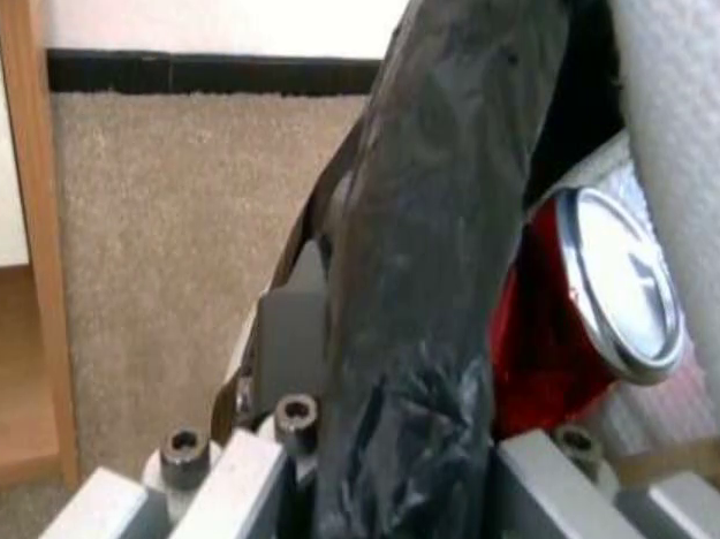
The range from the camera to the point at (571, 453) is 10.1 centimeters.
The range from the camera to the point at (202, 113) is 74.8 centimeters.
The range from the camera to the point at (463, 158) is 8.8 centimeters.
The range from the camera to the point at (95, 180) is 67.2 centimeters.
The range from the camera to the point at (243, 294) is 68.7 centimeters.
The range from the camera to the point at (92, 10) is 64.5 centimeters.
